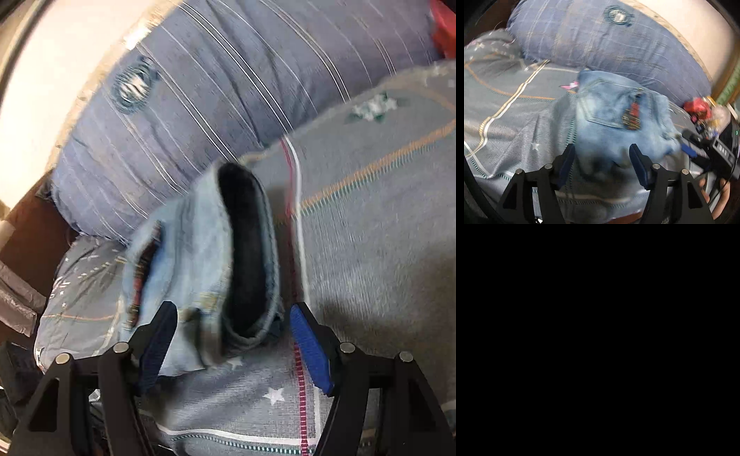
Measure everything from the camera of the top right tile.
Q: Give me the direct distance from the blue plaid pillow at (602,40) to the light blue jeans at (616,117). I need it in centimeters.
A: About 42.0 cm apart.
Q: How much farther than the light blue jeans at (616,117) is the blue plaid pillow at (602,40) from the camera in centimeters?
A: 21.6 cm farther.
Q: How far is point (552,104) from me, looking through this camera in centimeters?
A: It's 19.3 cm away.
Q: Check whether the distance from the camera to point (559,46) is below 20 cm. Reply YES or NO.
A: NO
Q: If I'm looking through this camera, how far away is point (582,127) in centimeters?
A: Roughly 15.8 cm.
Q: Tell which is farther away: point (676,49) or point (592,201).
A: Point (676,49), by depth.
